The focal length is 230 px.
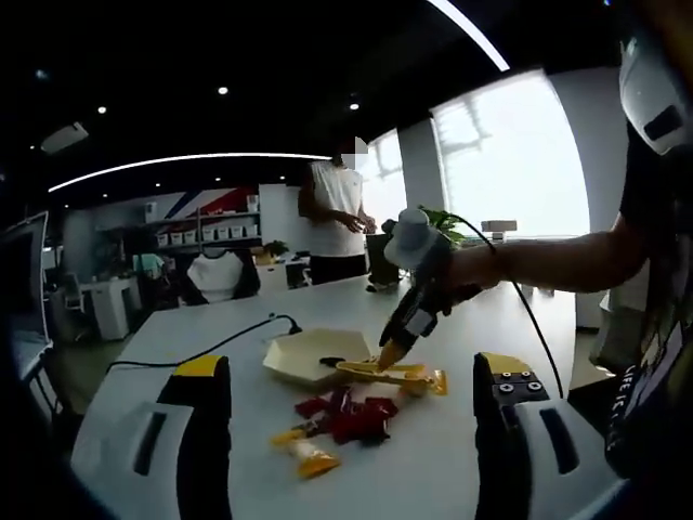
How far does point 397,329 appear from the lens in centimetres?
26.5

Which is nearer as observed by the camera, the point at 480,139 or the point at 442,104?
the point at 480,139

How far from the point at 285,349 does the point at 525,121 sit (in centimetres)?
267.2

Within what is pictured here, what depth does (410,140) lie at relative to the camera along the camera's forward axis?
2788 millimetres

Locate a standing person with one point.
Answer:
(338, 211)

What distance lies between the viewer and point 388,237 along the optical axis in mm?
1138

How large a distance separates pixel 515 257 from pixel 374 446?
0.275 metres

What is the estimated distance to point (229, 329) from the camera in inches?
23.06

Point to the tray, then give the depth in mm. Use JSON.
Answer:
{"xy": [298, 358], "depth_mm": 423}

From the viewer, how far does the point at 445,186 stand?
252.5 cm

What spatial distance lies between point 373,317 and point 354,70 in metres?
2.611

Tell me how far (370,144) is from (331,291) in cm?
326.6

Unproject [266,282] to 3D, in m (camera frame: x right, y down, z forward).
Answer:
(-1.083, 0.318, 2.699)

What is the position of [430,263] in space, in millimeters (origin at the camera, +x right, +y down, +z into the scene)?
(90, 8, 255)

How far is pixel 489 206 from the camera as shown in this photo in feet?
6.891

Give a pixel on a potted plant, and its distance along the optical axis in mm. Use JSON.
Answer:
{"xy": [453, 230], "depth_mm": 990}

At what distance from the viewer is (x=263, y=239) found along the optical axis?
15.499 ft

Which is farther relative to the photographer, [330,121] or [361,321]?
[330,121]

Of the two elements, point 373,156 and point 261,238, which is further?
point 261,238

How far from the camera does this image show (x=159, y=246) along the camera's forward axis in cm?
347.6
